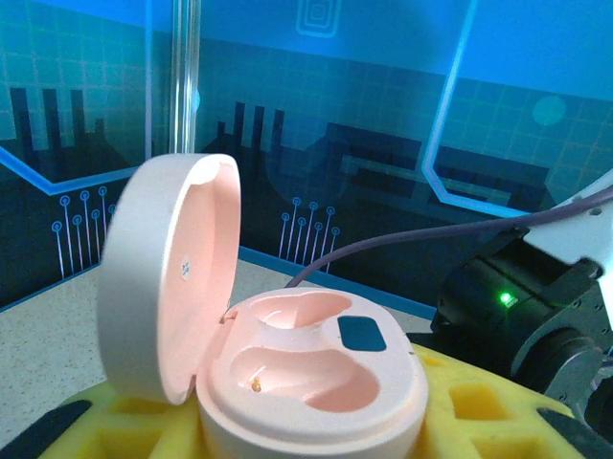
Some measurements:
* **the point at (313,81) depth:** 26.5 inches.
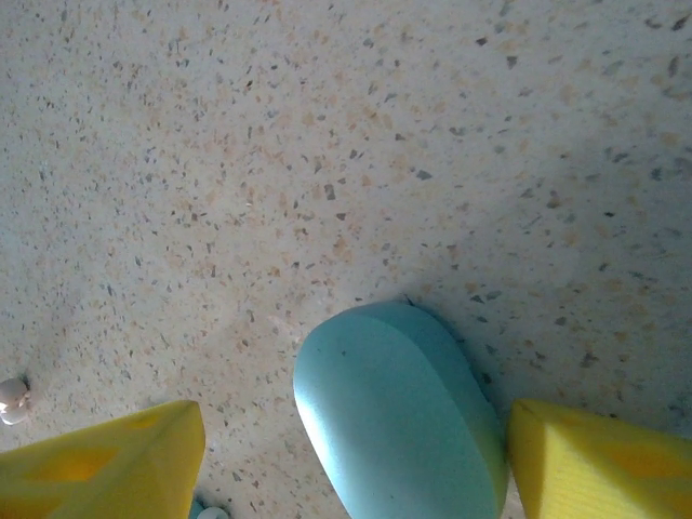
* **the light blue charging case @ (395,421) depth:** 3.4 inches.
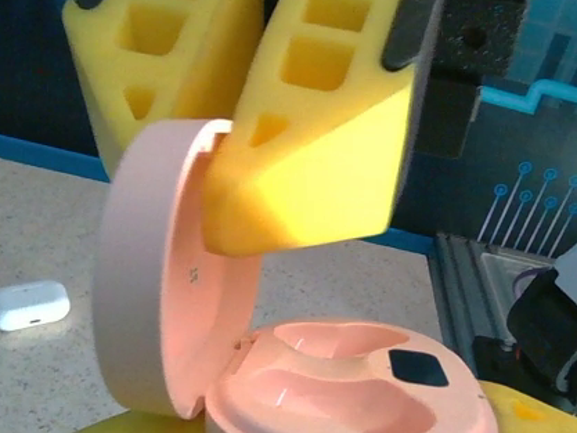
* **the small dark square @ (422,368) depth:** 3.0 inches.
